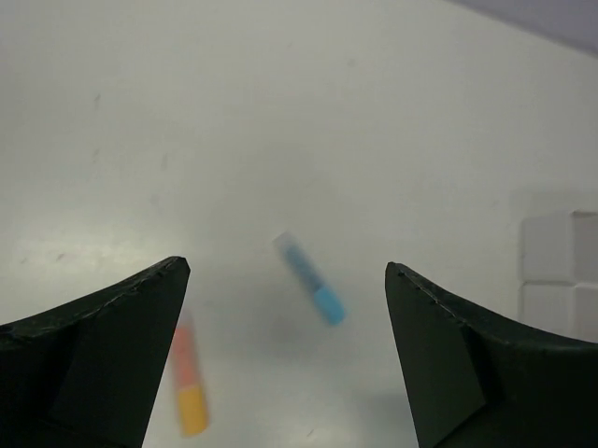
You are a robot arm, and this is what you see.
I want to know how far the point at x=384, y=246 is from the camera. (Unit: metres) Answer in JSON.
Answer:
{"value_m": 0.448}
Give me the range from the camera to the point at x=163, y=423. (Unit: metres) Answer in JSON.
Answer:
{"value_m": 0.347}
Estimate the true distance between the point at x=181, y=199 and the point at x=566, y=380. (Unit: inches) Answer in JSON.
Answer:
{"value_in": 14.5}
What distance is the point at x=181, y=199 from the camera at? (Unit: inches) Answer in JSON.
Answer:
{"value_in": 15.0}
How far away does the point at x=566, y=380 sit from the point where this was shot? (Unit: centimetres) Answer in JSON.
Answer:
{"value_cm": 5.0}
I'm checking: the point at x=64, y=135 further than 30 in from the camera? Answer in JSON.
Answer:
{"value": false}
